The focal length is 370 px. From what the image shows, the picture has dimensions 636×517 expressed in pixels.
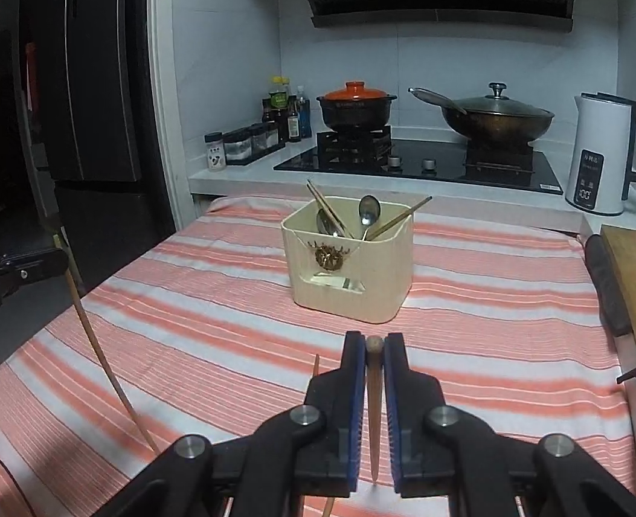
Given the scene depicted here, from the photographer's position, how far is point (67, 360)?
425 mm

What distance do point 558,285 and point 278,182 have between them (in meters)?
0.620

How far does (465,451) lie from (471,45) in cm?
120.8

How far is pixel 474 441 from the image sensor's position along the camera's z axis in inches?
2.44

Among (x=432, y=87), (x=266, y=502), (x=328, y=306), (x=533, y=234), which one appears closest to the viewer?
(x=266, y=502)

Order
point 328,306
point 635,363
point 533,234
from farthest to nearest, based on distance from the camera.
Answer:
point 533,234 > point 328,306 > point 635,363

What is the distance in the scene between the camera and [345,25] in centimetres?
107.0

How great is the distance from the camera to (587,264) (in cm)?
46.6

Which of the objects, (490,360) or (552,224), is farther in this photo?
(552,224)

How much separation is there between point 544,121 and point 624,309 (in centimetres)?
57.7

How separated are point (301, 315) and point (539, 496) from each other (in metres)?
0.438

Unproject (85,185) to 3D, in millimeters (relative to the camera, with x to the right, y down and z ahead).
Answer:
(-883, -255, 1174)

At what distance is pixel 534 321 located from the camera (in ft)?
1.316

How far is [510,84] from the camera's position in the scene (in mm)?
947

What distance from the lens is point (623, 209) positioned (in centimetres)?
53.0

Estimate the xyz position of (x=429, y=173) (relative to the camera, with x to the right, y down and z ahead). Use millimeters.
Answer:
(249, -192, 794)

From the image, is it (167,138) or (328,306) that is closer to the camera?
(328,306)

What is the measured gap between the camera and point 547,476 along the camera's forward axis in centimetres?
5.0

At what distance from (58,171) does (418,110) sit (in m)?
1.458

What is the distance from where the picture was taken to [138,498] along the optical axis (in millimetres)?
52

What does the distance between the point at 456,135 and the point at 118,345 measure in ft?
3.561

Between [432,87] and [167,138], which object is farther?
[432,87]

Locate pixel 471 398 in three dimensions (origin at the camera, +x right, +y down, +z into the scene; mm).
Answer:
(148, 141, 327)
